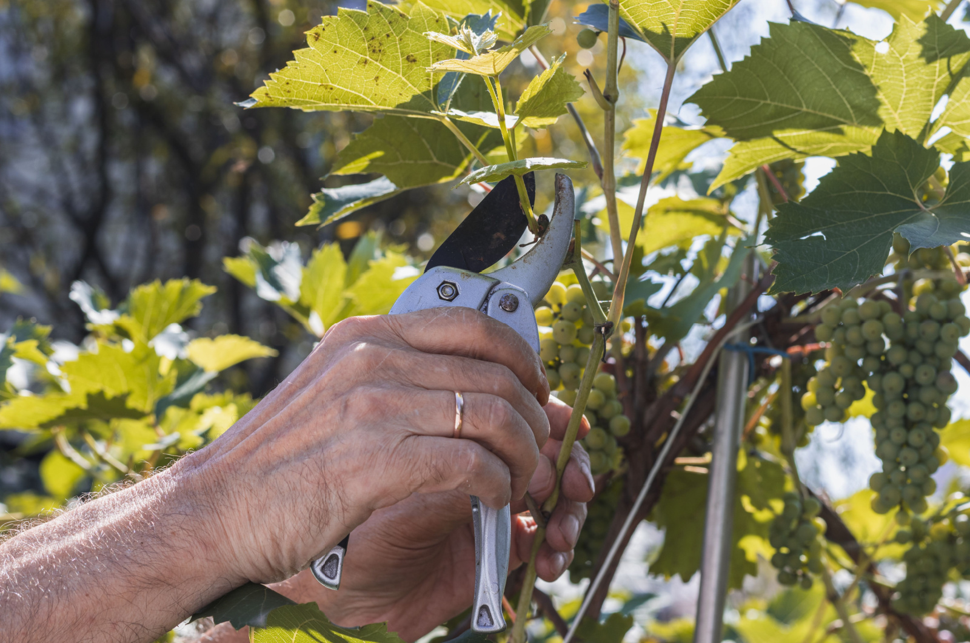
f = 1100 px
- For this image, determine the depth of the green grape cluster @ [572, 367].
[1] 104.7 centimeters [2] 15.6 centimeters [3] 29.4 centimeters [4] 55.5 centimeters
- 4
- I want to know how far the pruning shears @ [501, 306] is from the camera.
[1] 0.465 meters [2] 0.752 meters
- 1
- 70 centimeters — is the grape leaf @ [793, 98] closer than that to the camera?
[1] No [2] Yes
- 2
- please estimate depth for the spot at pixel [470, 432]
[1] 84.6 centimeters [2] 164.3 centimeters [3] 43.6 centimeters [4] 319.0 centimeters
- 3
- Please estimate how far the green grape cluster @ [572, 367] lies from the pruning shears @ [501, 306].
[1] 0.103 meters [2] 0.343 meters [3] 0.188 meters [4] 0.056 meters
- 1
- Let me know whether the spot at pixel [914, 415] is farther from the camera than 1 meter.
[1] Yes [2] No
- 2
